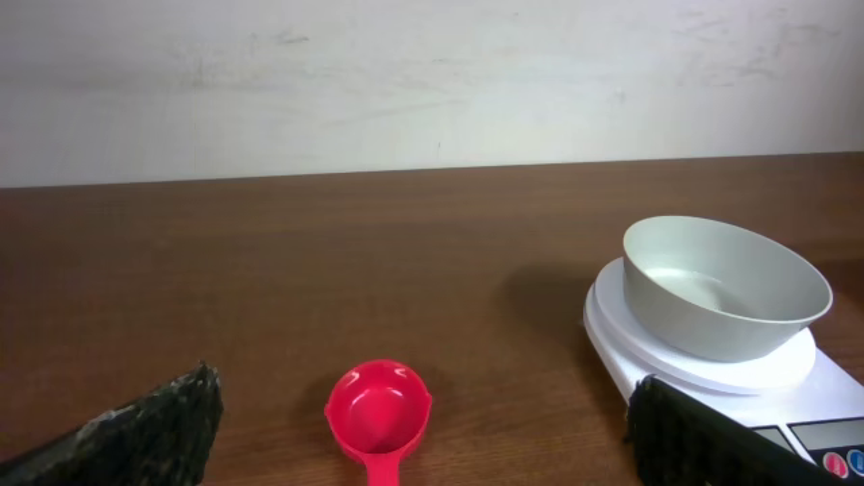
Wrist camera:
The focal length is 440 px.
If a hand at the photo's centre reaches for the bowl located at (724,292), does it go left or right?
right
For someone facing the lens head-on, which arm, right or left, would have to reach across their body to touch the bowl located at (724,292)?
right
